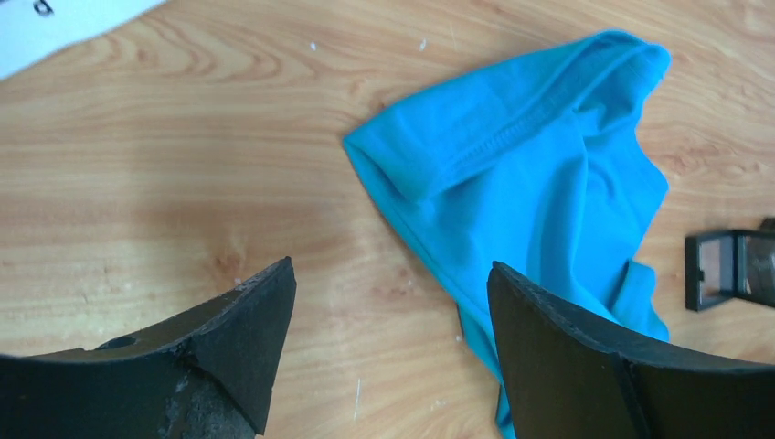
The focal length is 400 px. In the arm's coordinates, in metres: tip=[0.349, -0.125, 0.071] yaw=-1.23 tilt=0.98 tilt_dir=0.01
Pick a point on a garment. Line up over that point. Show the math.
Garment: pixel (509, 176)
Spot straight below the gripper: (338, 257)
Gap right in the picture ~ 0.098 m
Gap up in the picture ~ 0.048 m
Picture right, in the arm's axes = (cos(yaw), sin(yaw)) = (cos(-1.23), sin(-1.23)) = (0.334, -0.942)
Picture up, in the arm's axes = (-sin(yaw), cos(yaw)) = (0.942, 0.334)
Move = gap right * picture right + gap up * picture up = 0.098 * (0.334, -0.942) + 0.048 * (0.942, 0.334) = (0.078, -0.076) m
New position = tip + move = (0.349, -0.125) + (0.078, -0.076) = (0.427, -0.201) m
Length of the move = sqrt(0.078**2 + (-0.076)**2) = 0.109 m
Already lined up (within 0.02 m)? 0.109 >= 0.02, so no
